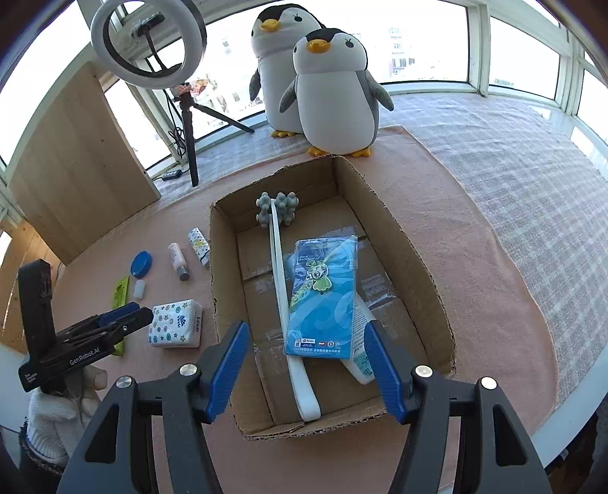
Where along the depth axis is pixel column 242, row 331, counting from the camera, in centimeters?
The camera is 10.7 cm from pixel column 242, row 331.
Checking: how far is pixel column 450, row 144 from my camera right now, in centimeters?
It's roughly 32.4 cm from the lens.
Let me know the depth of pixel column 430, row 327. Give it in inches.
Approximately 6.6 in.
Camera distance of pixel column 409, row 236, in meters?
0.254 m.
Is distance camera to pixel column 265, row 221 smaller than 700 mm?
Yes
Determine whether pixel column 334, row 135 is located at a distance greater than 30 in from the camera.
No
